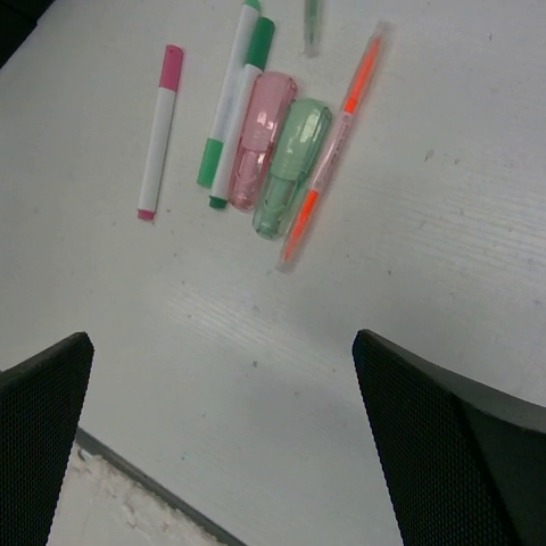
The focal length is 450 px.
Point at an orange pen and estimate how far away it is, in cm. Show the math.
Pixel: (339, 133)
Endpoints: (285, 264), (385, 24)
Apparent size = sqrt((385 - 285)**2 + (264 - 24)**2) = 260 px
Actual size ~ 14.9 cm
Distance from the camera = focal length * actual size / apparent size = 450 * 14.9 / 260 = 25.8 cm
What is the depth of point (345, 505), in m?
0.263
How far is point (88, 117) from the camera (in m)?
0.351
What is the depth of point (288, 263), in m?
0.278
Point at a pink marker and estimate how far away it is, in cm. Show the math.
Pixel: (173, 56)
Endpoints: (145, 220), (175, 46)
Apparent size = sqrt((175 - 145)**2 + (220 - 46)**2) = 177 px
Actual size ~ 12.2 cm
Distance from the camera = focal length * actual size / apparent size = 450 * 12.2 / 177 = 31.0 cm
